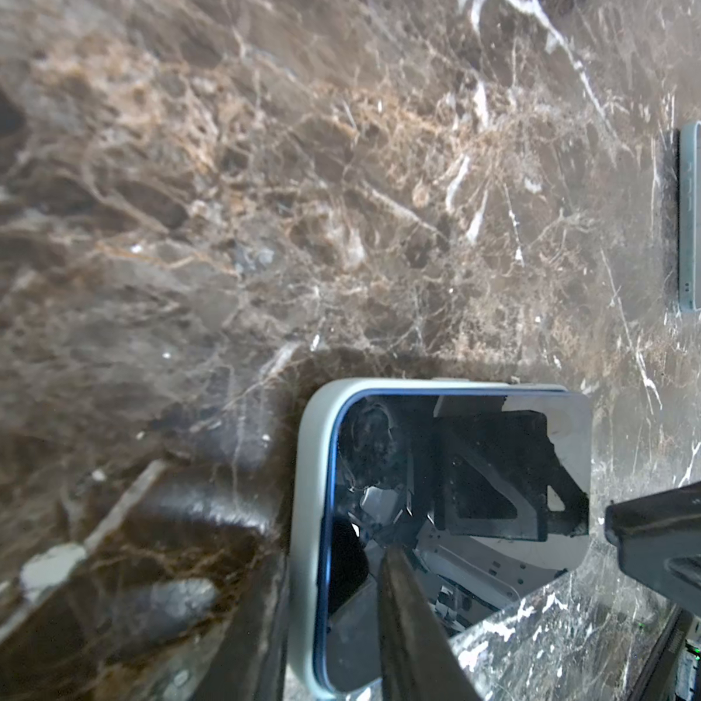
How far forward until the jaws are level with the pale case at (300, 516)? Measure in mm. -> Around 7 mm to go.
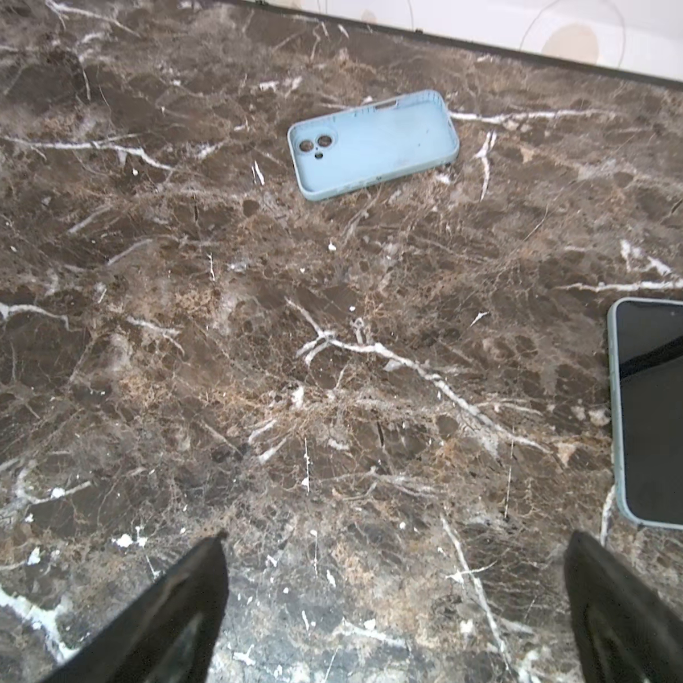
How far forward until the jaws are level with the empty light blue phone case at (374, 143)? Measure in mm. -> Around 332 mm to go.
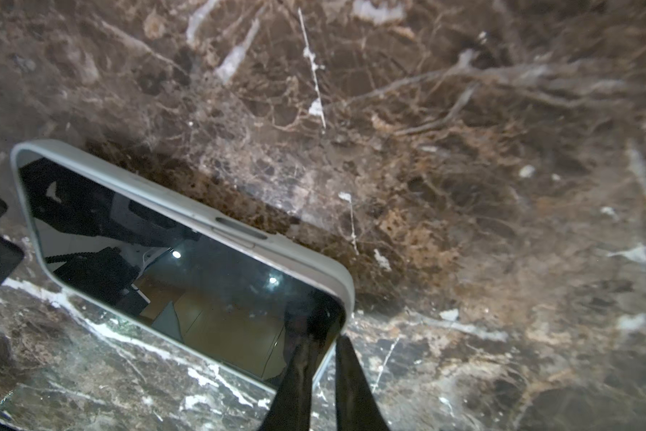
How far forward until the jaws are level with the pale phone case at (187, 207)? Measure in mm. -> Around 23 mm to go.
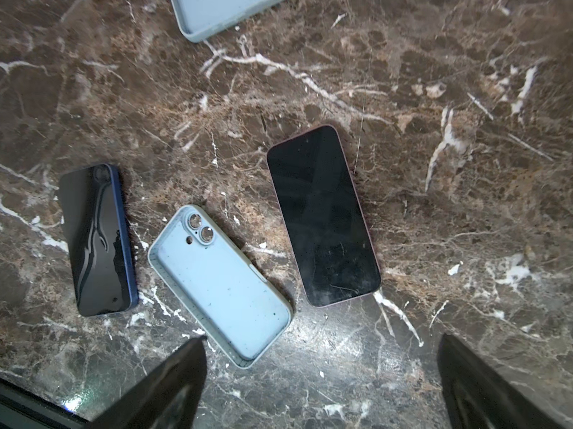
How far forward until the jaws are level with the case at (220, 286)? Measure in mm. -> Around 120 mm to go.
